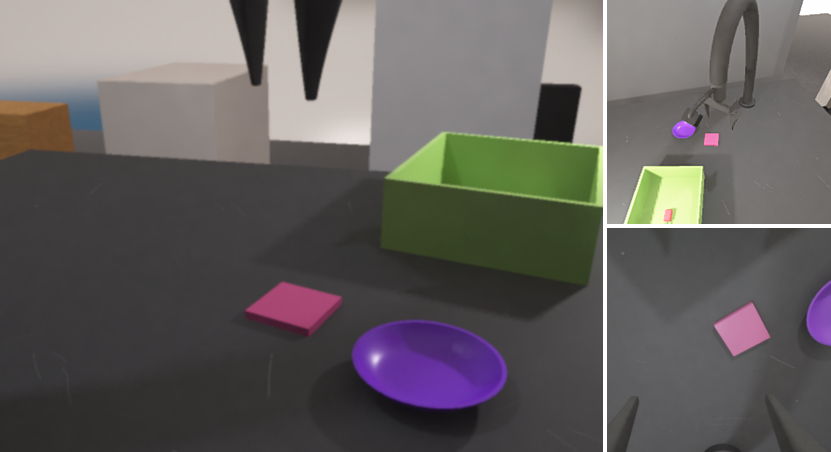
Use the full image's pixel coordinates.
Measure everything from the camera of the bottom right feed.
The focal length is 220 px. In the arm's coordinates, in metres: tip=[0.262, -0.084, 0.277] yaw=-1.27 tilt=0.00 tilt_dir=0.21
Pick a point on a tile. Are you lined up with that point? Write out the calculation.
Tile: pixel (741, 329)
Spot straight below the gripper: (699, 316)
Gap right in the picture ≈ 0.063 m
Gap up in the picture ≈ -0.021 m
Picture right, in the arm's axes = (cos(yaw), sin(yaw)) = (cos(-1.27), sin(-1.27)) = (0.296, -0.955)
Picture up, in the arm's axes = (-sin(yaw), cos(yaw)) = (0.955, 0.296)
Move = gap right × picture right + gap up × picture up = 0.063 × (0.296, -0.955) + (-0.021) × (0.955, 0.296) = (-0.001, -0.066) m
New position = tip + move = (0.262, -0.084) + (-0.001, -0.066) = (0.261, -0.150) m
Distance to move = √((-0.001)² + (-0.066)²) = 0.066 m
Lined up (within 0.02 m)? 0.066 ≥ 0.02, so no
